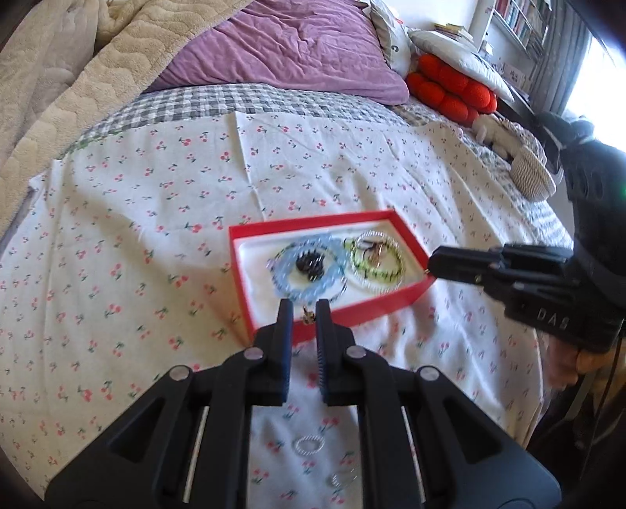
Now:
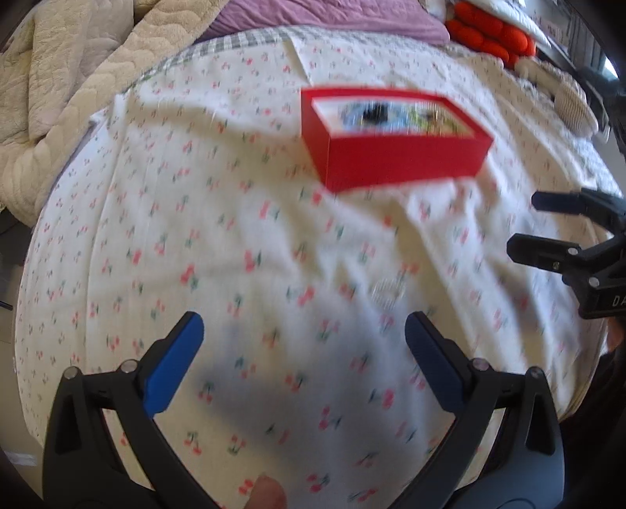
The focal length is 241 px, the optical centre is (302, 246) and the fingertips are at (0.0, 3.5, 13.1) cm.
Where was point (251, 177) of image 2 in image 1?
[180, 335]
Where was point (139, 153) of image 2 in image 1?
[72, 257]
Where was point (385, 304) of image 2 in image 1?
[307, 454]
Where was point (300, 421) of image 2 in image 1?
out of view
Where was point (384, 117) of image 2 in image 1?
[319, 270]
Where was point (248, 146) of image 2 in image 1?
[174, 292]
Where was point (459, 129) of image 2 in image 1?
[402, 259]
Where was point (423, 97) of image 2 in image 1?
[368, 217]
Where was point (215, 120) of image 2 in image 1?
[141, 245]
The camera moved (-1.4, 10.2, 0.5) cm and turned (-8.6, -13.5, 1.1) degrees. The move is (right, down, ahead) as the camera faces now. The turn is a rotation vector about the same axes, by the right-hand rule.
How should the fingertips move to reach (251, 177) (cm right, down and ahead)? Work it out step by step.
Match in image 1: (180, 335)
Lens distortion: too large to triangulate
Depth ≈ 19.3 cm
Right of the camera ≈ -4.3 cm
Down from the camera ≈ -5.7 cm
Offset = (right, down, depth) - fingertips = (-4.3, -5.7, 19.3) - (0.0, 3.5, 13.1) = (-4.3, -9.2, 6.2) cm
Between the fingers? no
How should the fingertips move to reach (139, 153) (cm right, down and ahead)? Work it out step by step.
Match in image 1: (72, 257)
Lens distortion: too large to triangulate
Depth ≈ 22.9 cm
Right of the camera ≈ -20.1 cm
Down from the camera ≈ -11.4 cm
Offset = (right, down, depth) - fingertips = (-20.1, -11.4, 22.9) - (0.0, 3.5, 13.1) = (-20.1, -14.9, 9.8) cm
Between the fingers? no
